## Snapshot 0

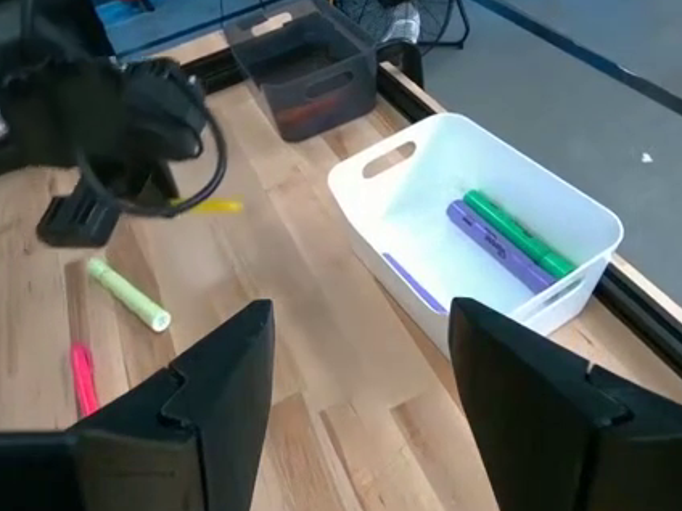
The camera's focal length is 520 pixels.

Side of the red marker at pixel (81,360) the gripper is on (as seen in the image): right
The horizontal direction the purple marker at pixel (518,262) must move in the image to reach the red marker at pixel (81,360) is left.
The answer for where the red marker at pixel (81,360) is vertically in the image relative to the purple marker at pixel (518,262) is down.
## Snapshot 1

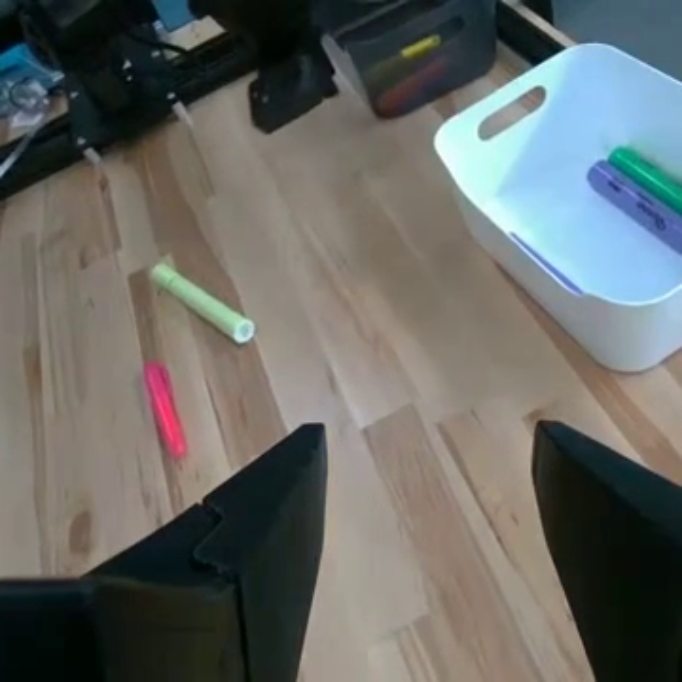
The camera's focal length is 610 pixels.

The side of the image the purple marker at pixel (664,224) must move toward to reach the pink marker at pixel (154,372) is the left.
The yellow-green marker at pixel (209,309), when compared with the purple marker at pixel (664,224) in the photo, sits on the left.
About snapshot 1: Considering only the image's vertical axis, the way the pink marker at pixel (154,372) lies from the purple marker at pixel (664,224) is down.
